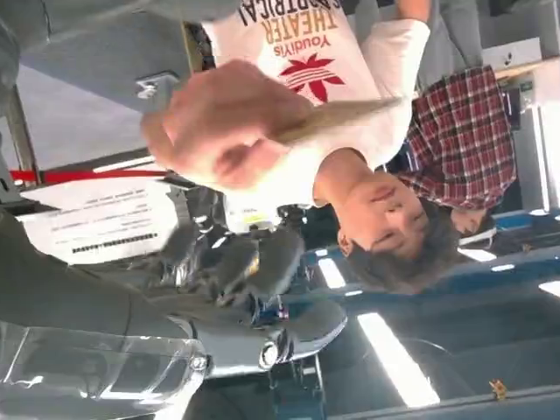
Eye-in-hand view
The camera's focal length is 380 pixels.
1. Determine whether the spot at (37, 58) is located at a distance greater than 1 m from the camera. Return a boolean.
true
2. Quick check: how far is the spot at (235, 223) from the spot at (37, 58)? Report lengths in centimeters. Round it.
~181 cm
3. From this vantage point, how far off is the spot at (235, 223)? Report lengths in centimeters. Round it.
~201 cm
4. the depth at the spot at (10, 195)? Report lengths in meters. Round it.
~1.14 m
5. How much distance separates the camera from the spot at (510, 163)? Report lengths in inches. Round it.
~70 in
